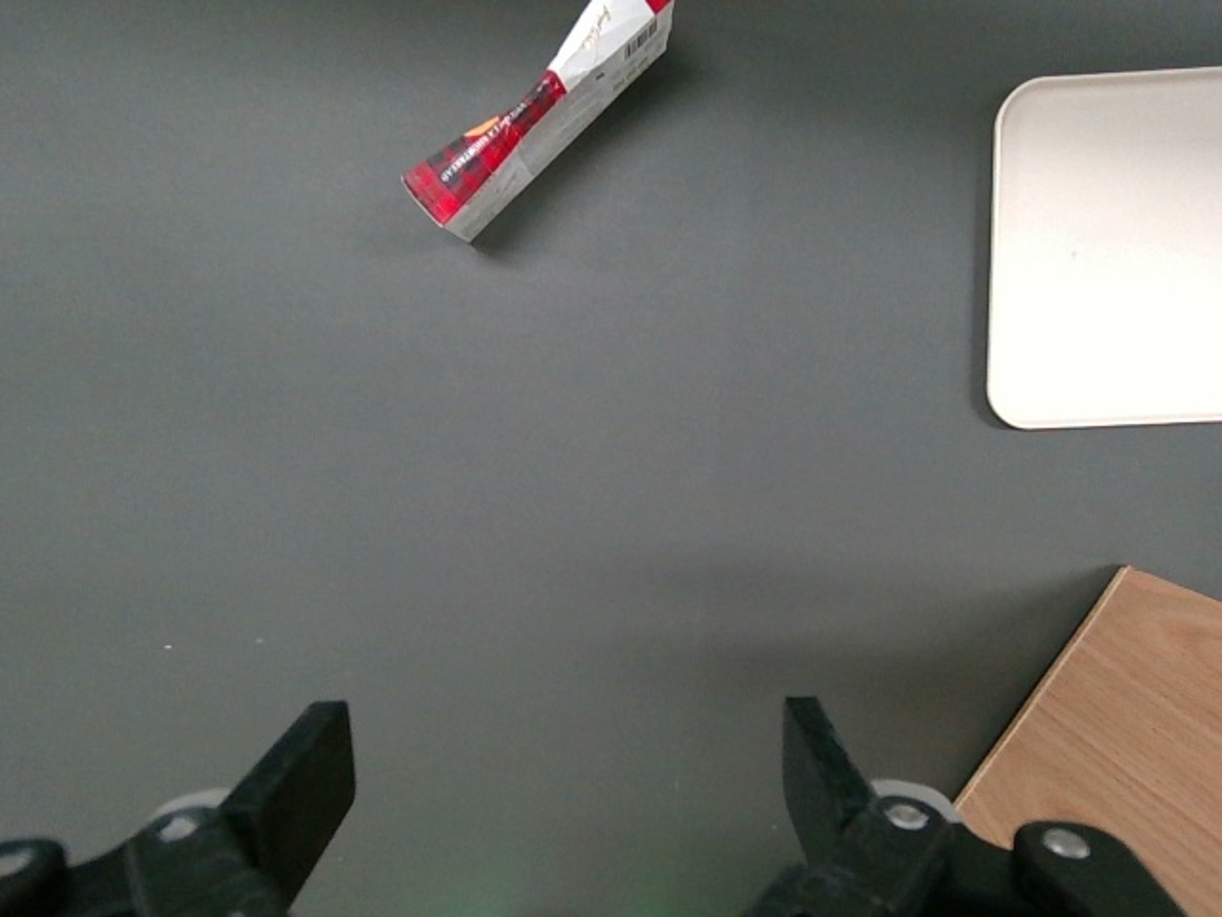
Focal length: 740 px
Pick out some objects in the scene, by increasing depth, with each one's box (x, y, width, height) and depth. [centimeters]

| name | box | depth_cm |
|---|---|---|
| red and white box | [403, 0, 271, 243] | 48.4 |
| white tray | [987, 67, 235, 361] | 57.9 |

